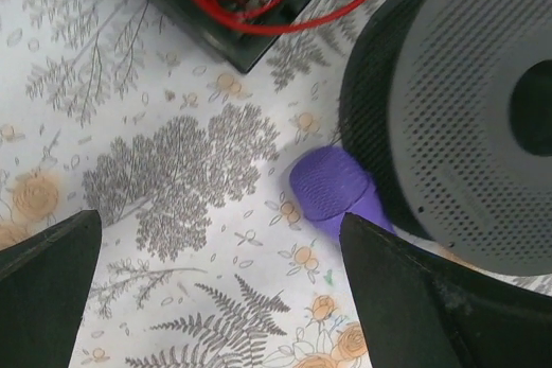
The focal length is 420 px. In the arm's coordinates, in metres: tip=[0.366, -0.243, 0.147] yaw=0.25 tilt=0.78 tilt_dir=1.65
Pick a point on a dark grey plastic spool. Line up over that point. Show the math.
Dark grey plastic spool: at (493, 200)
Going straight down, the gripper lands at: (191, 179)
Gap right in the image ≈ 0.168 m
Gap up in the image ≈ -0.007 m
Image right, in the arm's axes = (cos(yaw), sin(yaw)) = (cos(0.25), sin(0.25)) = (0.969, 0.247)
Image up, in the arm's axes = (-sin(yaw), cos(yaw)) = (-0.247, 0.969)
Move = gap right · image right + gap up · image up = 0.168 · (0.969, 0.247) + (-0.007) · (-0.247, 0.969) = (0.165, 0.035) m
New position = tip + move = (0.366, -0.243) + (0.165, 0.035) = (0.531, -0.208) m
Length of the move = √(0.165² + 0.035²) = 0.169 m
Already lined up (within 0.02 m)? 0.169 ≥ 0.02, so no
